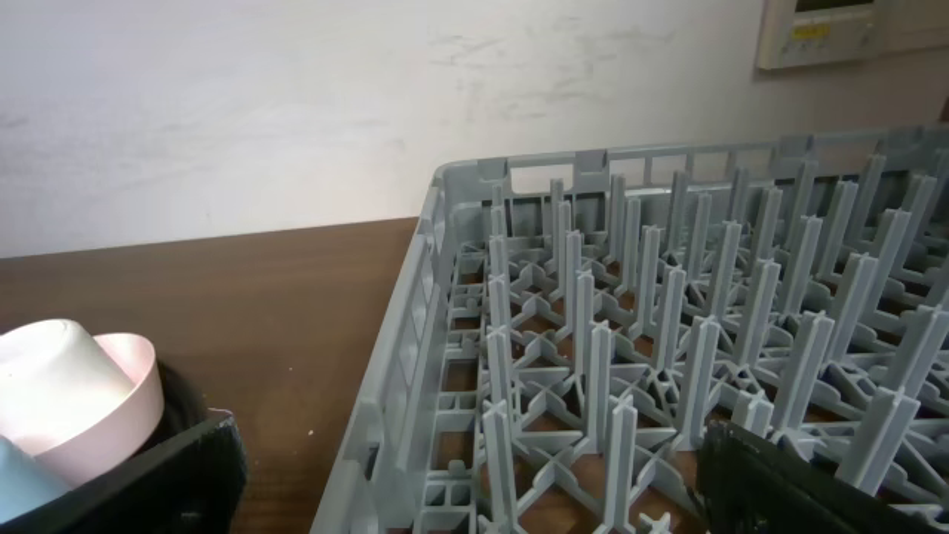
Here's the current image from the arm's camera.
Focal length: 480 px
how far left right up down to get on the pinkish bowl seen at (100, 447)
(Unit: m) 0.231 m left, then 0.155 m down.
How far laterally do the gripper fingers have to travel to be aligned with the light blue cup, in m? 0.210 m left.
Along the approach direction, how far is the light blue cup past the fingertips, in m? 0.090 m.
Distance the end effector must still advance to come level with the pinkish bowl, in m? 0.149 m.
